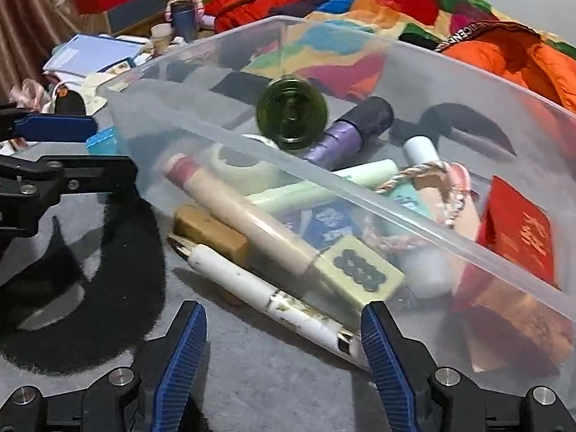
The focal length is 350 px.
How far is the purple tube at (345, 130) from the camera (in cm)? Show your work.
Actual span ~ 2.3 cm
Edge pixels: (337, 120), (361, 149)
Apparent span = sqrt((361 - 337)**2 + (149 - 120)**2) = 38 px
Distance = focal length * actual span / apparent span = 350 * 2.3 / 38 = 21.2 cm
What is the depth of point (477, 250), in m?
0.08
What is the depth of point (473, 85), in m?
0.18
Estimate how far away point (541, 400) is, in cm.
5.7
